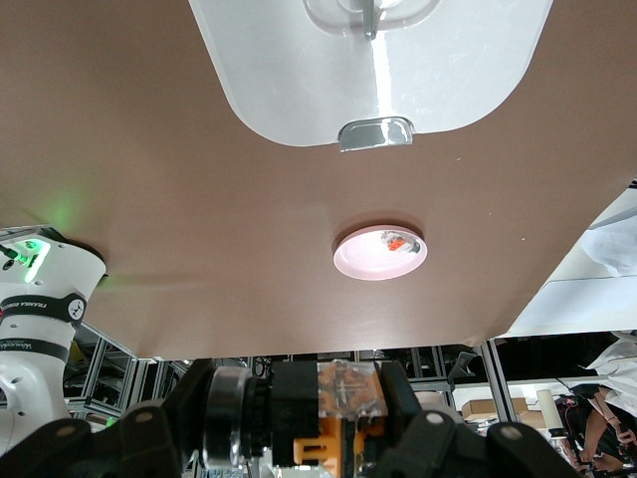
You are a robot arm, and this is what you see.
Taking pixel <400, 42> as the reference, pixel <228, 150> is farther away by 10.9 inches.
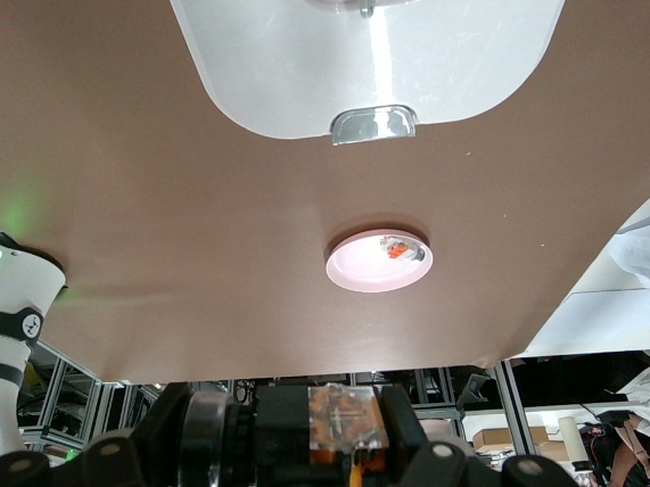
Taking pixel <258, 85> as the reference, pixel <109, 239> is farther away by 15.4 inches.
